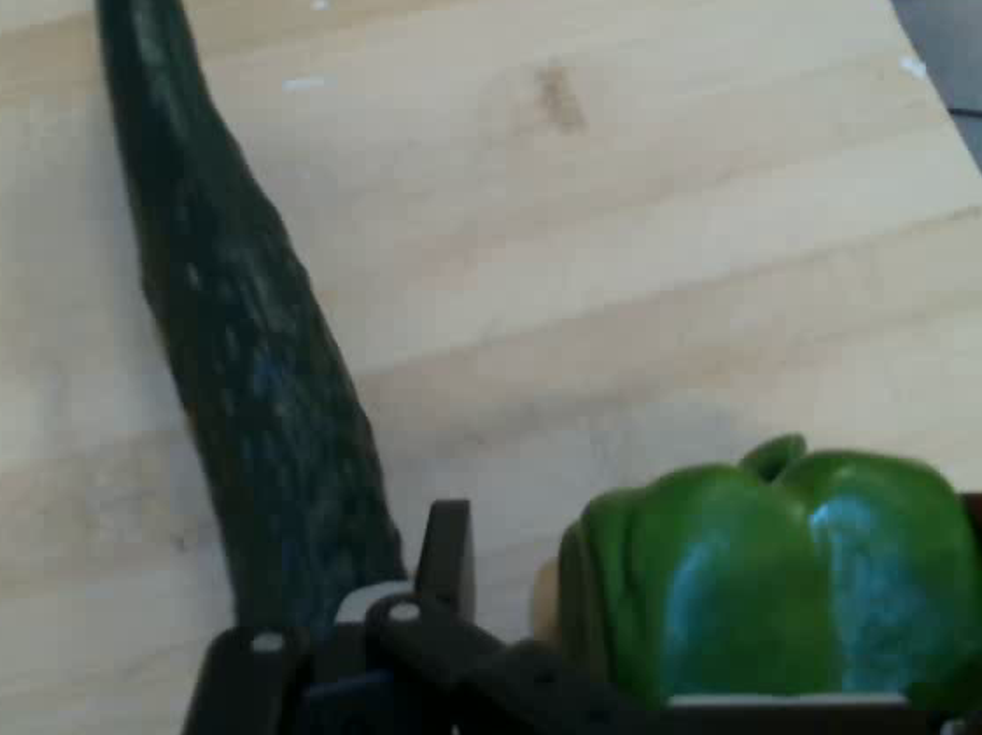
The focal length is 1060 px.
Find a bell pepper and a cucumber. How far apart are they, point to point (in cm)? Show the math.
Bell pepper: pixel (788, 573), depth ≈ 16.6 cm
Cucumber: pixel (258, 371), depth ≈ 21.0 cm
Difference in the image plane ≈ 9.8 cm
Depth difference = 21.0 − 16.6 = 4.4 cm
Distance = √(difference in the image plane² + depth difference²) = √(9.8² + 4.4²) = 10.7 cm
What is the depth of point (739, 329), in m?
0.251
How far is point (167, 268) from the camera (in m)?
0.225
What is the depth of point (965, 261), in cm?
25.7
